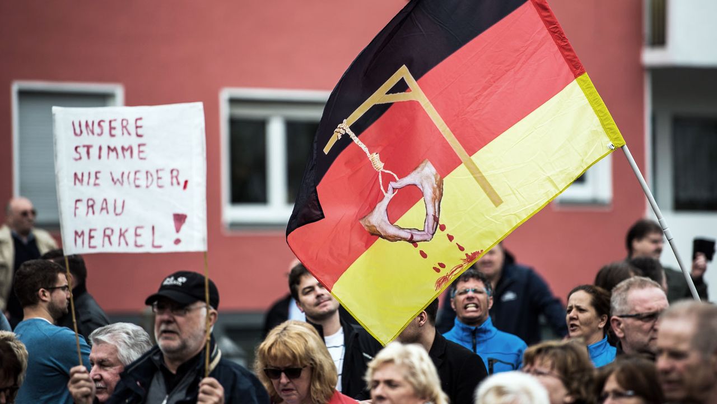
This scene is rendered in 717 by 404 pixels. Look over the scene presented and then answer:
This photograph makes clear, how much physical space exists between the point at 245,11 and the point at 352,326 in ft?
42.4

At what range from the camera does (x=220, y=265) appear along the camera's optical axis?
27.1 m

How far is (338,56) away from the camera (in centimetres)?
2797

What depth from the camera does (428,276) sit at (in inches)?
488

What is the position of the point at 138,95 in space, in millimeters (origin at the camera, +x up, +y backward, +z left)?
(1344, -26406, 2777)

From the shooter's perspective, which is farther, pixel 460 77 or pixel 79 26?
pixel 79 26

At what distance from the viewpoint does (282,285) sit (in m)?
27.6

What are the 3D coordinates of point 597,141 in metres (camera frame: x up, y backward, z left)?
(0.36, -12.40, -1.41)

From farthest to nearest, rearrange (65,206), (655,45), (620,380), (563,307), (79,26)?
(655,45)
(79,26)
(563,307)
(65,206)
(620,380)

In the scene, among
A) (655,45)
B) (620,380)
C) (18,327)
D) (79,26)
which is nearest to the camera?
(620,380)

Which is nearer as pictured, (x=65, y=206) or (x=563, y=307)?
(x=65, y=206)

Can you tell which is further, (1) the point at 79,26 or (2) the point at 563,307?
(1) the point at 79,26

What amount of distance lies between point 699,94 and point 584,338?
1988 cm

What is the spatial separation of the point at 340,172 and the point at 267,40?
48.3 ft

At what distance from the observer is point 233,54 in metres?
27.2

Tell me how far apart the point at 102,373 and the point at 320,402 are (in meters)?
1.63

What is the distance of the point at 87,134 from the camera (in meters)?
11.5

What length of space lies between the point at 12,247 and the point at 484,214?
9386 mm

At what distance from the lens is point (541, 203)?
1223 cm

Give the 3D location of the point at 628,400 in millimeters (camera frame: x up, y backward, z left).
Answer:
(-855, -9047, -1164)

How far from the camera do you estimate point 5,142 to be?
25.0m

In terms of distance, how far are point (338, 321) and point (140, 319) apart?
11449 millimetres

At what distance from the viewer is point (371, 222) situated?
12.7 m
